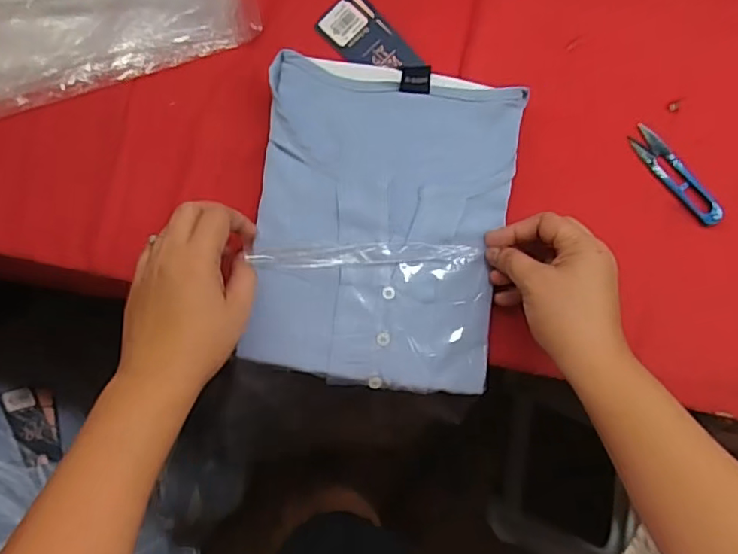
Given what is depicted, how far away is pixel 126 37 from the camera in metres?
0.538

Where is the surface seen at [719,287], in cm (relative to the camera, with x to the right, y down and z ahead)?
(29.7, 0.9, 49.3)

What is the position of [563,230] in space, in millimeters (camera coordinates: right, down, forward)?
(146, -35, 437)

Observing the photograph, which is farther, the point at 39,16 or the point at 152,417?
the point at 39,16

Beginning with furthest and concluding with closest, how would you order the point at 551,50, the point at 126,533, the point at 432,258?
1. the point at 551,50
2. the point at 432,258
3. the point at 126,533

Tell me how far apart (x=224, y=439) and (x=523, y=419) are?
1.872ft

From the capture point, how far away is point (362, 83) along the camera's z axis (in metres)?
0.479

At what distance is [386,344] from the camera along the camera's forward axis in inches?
18.07

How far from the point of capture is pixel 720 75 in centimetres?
51.9

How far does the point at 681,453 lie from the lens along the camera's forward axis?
347 mm

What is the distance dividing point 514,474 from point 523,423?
117mm

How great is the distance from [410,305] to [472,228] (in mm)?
83

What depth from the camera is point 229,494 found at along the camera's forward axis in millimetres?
1113

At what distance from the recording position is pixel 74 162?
1.718 ft

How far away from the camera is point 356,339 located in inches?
18.07

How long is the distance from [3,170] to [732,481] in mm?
611

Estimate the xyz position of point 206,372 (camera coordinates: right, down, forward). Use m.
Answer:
(-0.114, 0.067, 0.408)

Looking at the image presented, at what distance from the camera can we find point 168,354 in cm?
38.7

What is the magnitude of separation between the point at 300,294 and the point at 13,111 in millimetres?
326

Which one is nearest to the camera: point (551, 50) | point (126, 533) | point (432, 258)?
point (126, 533)

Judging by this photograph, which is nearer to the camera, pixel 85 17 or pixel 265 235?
pixel 265 235

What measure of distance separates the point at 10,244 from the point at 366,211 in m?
0.318

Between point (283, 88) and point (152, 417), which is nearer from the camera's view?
point (152, 417)
